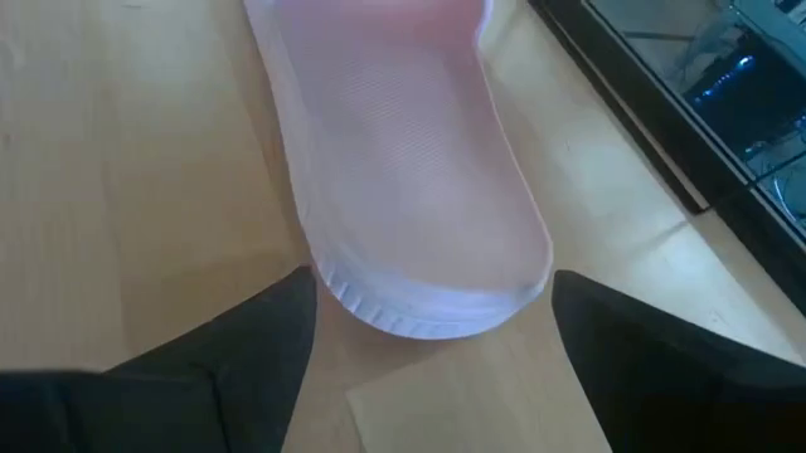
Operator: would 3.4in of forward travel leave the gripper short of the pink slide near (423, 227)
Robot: Nope
